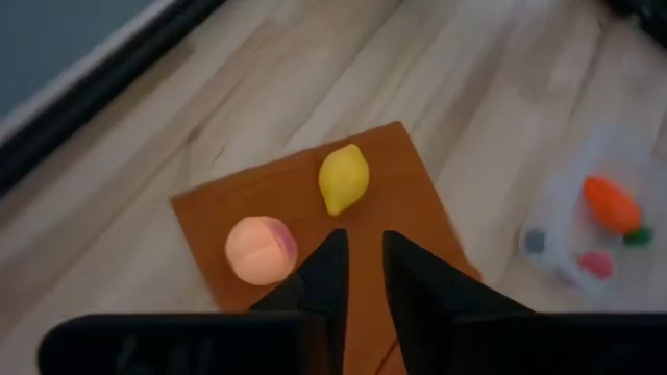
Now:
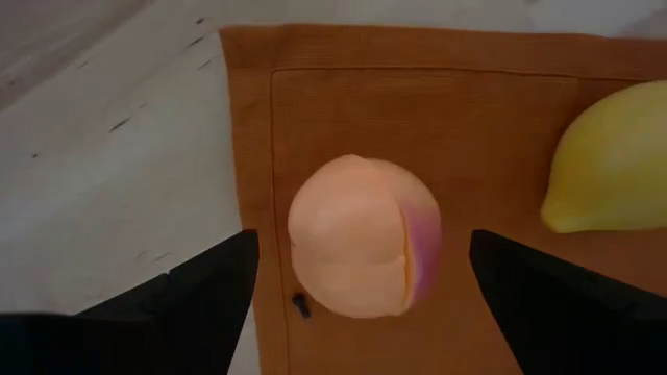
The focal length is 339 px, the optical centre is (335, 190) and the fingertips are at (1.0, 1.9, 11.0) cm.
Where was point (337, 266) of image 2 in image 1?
[248, 255]
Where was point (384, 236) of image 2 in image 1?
[264, 238]
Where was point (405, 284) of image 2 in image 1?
[281, 250]
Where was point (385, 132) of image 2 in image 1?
[251, 211]
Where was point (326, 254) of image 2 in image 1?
[244, 251]
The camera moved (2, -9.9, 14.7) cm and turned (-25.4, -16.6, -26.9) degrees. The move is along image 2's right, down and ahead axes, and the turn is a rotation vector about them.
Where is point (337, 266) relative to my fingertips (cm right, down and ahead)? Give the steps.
Same point in image 1: (248, 255)
Lens distortion: small
Without the rotation = (248, 255) rotated by (25.4, 16.6, 26.9) degrees = (361, 83)
Disparity in y = 83 − 266 = -183 px
Pixels from centre = 83 − 190 = -107 px
Depth = (focal length × move down − pixels from centre × move ahead) ÷ disparity = (339 × (-9.9) − (-107) × 14.7) ÷ (-183) = (-3356.1 − (-1572.9)) ÷ (-183) = -1783.2 ÷ (-183) = 9.7 cm
Right of the camera = (x − centre x) × depth ÷ focal length = (337 − 335) × 9.7 ÷ 339 = 0.1 cm
Down from the camera = (y − centre y) × depth ÷ focal length = (266 − 190) × 9.7 ÷ 339 = 2.2 cm
Offset = (right, down, depth) − fingertips = (0.1, 2.2, 9.7) − (1.0, 1.9, 11.0) = (-0.9, 0.3, -1.3) cm
Between the fingers? yes
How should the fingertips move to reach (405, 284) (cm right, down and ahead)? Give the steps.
Same point in image 1: (281, 250)
Lens distortion: small
Without the rotation = (281, 250) rotated by (25.4, 16.6, 26.9) degrees = (392, 93)
Disparity in y = 93 − 284 = -191 px
Pixels from centre = 93 − 190 = -97 px
Depth = (focal length × move down − pixels from centre × move ahead) ÷ disparity = (339 × (-9.9) − (-97) × 14.7) ÷ (-191) = (-3356.1 − (-1425.9)) ÷ (-191) = -1930.2 ÷ (-191) = 10.1 cm
Right of the camera = (x − centre x) × depth ÷ focal length = (405 − 335) × 10.1 ÷ 339 = 2.1 cm
Down from the camera = (y − centre y) × depth ÷ focal length = (284 − 190) × 10.1 ÷ 339 = 2.8 cm
Offset = (right, down, depth) − fingertips = (2.1, 2.8, 10.1) − (1.0, 1.9, 11.0) = (1.1, 0.9, -0.9) cm
Between the fingers? yes
